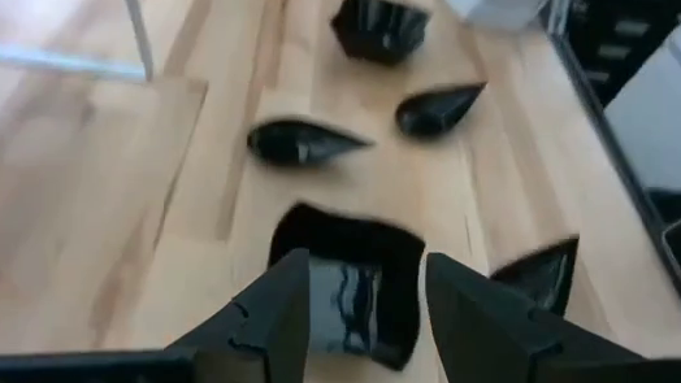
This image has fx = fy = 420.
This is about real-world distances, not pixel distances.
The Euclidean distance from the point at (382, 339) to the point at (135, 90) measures 276 mm.
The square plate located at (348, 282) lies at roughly 240 mm from the camera.
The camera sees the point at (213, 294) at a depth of 248 mm.
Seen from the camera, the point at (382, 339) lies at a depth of 219 mm.
